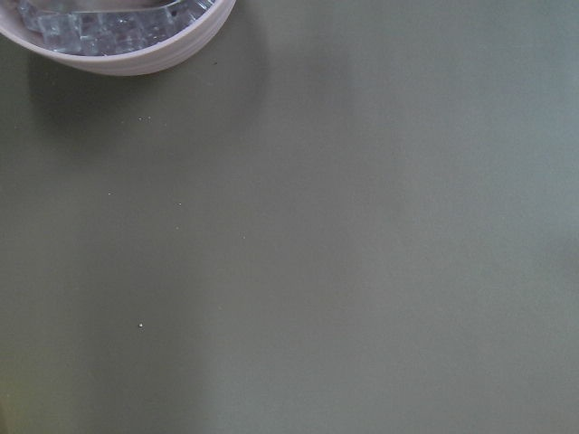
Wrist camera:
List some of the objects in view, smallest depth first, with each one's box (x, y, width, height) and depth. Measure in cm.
1. pink bowl: [0, 0, 235, 76]; 28.0 cm
2. clear plastic cube: [38, 14, 43, 39]; 29.8 cm

